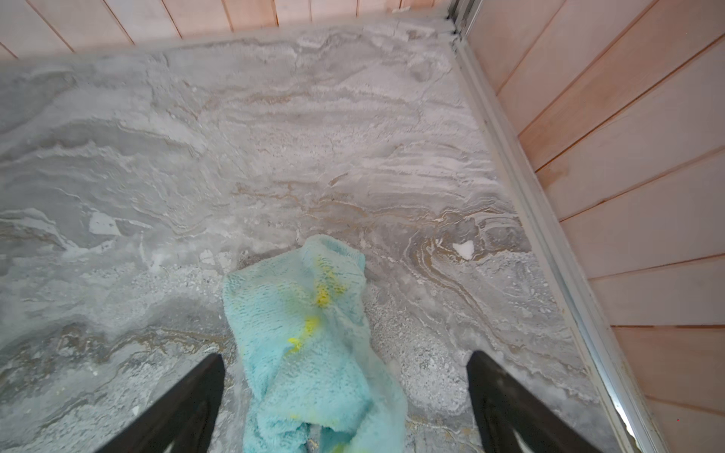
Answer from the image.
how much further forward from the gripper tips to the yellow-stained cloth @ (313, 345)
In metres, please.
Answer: 0.054 metres
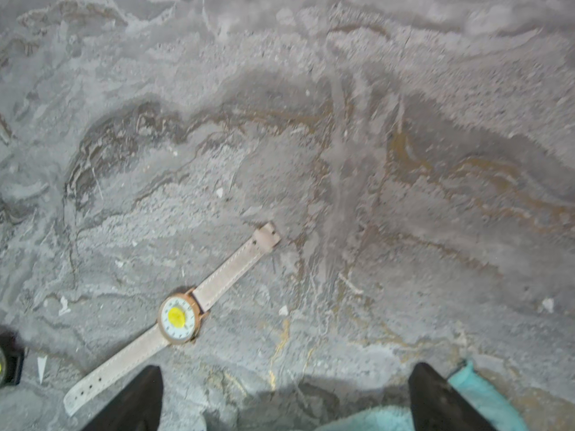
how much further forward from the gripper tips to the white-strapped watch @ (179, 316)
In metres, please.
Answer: 0.090 metres
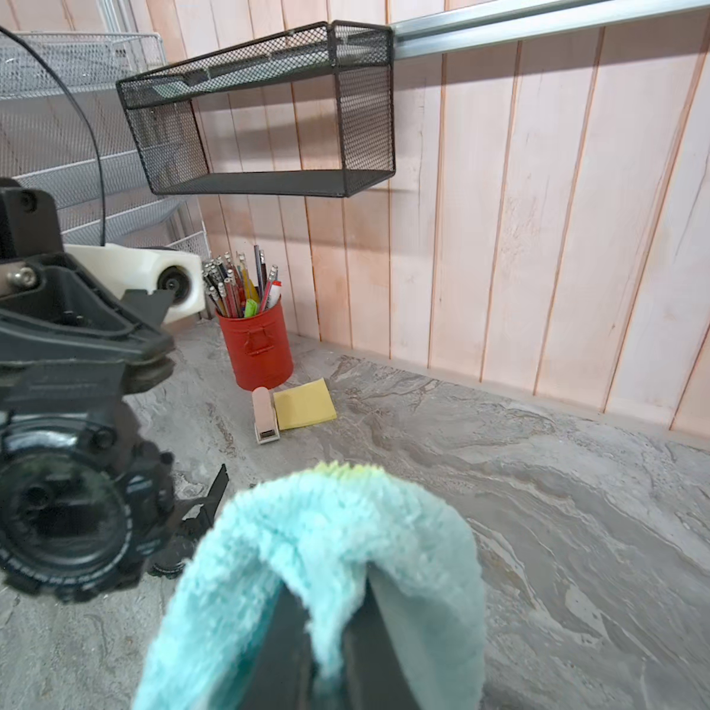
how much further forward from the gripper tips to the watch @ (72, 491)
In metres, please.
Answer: 0.018 metres
